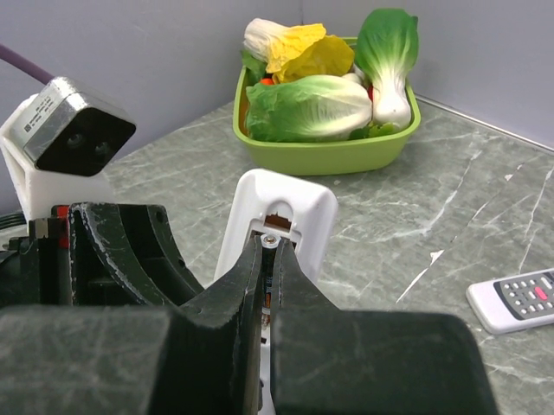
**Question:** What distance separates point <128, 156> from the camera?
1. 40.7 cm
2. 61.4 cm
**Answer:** 2. 61.4 cm

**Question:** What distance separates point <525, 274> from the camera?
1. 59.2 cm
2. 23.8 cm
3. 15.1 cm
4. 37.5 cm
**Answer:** 4. 37.5 cm

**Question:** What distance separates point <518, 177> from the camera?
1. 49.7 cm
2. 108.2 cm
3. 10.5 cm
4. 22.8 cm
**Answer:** 1. 49.7 cm

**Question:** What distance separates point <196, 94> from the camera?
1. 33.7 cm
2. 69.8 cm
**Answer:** 2. 69.8 cm

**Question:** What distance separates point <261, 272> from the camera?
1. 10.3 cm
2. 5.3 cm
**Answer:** 1. 10.3 cm

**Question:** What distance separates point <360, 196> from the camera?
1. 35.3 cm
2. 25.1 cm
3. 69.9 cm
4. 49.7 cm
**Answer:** 4. 49.7 cm

